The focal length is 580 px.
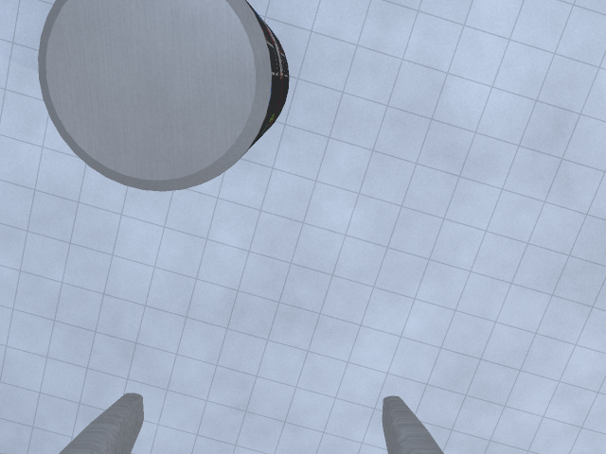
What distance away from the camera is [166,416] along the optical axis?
323 millimetres

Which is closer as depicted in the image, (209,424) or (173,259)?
(173,259)

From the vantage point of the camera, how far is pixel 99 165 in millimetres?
167

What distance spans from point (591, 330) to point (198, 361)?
209 millimetres

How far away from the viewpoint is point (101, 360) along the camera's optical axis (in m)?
0.316

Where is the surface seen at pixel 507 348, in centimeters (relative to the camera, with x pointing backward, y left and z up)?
(-30.9, -10.9, -6.5)

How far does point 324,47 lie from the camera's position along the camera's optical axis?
0.898ft

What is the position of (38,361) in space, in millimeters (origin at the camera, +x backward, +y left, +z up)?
(-317, 144, -74)

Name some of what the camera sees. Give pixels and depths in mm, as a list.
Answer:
- can (161, 86): 160 mm

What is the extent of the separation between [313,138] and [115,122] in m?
0.135

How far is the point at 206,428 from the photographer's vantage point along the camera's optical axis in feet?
1.065

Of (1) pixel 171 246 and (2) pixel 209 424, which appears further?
(2) pixel 209 424

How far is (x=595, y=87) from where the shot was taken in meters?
0.276

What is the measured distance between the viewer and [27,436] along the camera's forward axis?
1.077 feet

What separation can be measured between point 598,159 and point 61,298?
0.283 m

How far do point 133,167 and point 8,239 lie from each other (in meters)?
0.171

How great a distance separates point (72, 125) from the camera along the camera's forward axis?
164mm
